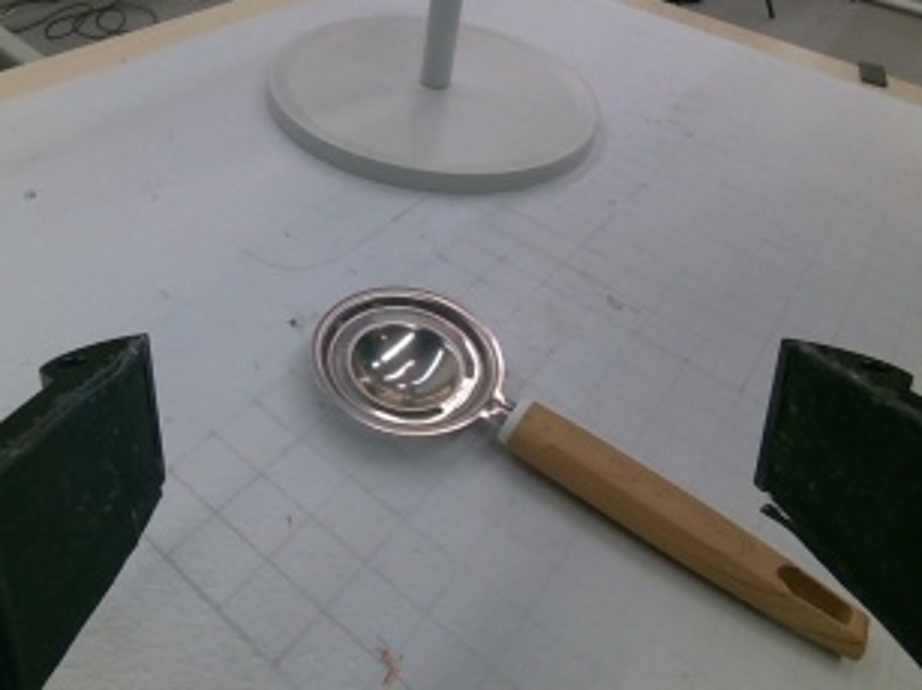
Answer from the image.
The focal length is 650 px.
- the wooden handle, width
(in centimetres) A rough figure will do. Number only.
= 2
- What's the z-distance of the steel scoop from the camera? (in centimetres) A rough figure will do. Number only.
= 25
